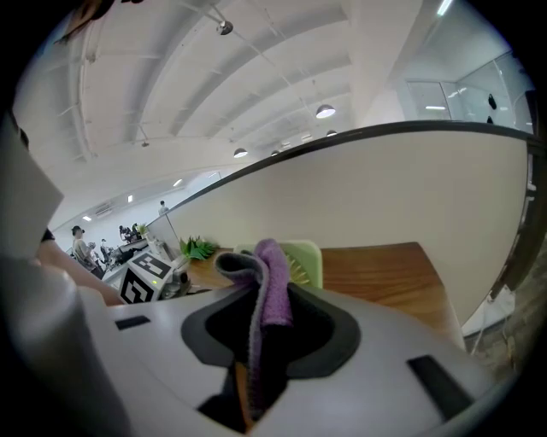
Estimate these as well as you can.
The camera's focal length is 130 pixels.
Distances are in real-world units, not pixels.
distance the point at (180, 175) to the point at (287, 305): 4953 millimeters
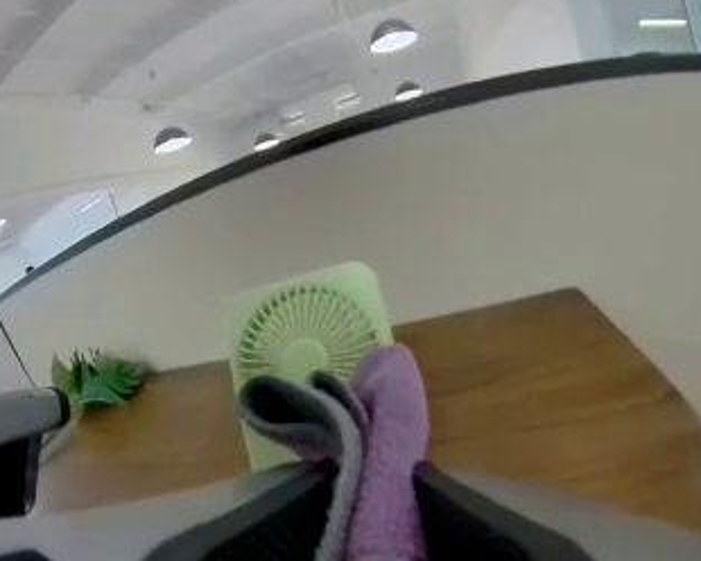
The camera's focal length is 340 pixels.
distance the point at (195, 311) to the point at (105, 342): 261 millimeters
